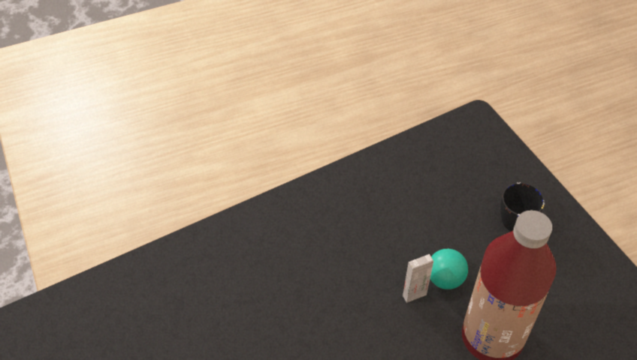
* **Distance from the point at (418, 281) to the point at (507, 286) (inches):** 5.6
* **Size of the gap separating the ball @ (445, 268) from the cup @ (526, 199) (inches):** 2.8
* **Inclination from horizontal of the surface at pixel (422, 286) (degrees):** 90
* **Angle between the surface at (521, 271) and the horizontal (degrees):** 65
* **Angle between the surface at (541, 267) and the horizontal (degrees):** 64
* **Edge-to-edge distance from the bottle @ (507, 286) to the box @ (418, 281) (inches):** 1.9
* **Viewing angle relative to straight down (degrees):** 37
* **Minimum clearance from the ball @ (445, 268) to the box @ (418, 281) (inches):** 0.3
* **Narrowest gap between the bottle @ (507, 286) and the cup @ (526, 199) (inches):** 3.7
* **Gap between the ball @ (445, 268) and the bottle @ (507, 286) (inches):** 1.0
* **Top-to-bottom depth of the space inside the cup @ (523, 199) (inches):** 1.4
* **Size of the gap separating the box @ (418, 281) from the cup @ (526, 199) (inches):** 4.7
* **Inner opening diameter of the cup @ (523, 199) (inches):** 1.7
